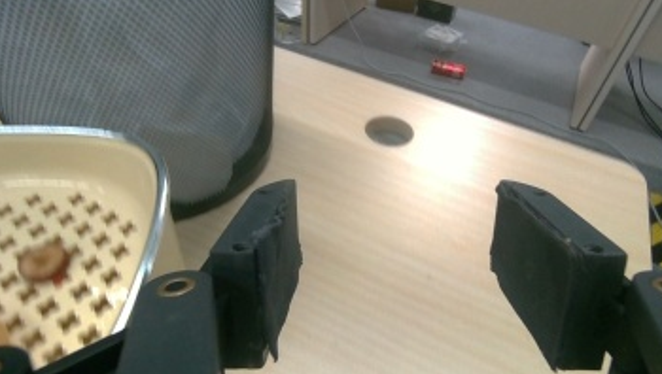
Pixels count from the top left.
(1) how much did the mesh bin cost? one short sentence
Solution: Can't tell the bin's price from a photo.
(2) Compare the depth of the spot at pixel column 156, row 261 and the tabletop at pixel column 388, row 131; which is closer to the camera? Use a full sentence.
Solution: Of the spot at pixel column 156, row 261 and the tabletop at pixel column 388, row 131, the shallower in depth is the spot at pixel column 156, row 261.
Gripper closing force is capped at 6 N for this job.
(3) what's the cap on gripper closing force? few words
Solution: 6 N
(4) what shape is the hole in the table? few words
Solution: Round, like a circle
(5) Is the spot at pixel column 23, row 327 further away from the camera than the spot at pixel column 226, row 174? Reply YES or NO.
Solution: NO.
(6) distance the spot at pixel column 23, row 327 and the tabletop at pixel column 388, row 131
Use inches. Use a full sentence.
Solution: The distance of the spot at pixel column 23, row 327 from the tabletop at pixel column 388, row 131 is about 13.2in.
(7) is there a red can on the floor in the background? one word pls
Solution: Yes
